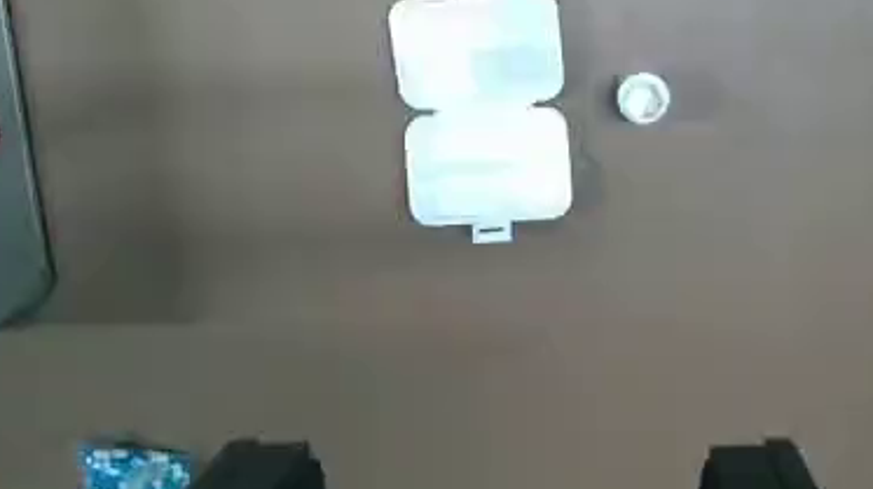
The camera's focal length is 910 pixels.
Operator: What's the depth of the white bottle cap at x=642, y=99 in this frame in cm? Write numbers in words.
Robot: Fifty-eight centimetres
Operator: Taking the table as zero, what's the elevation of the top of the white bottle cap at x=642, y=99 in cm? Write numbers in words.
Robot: Five centimetres
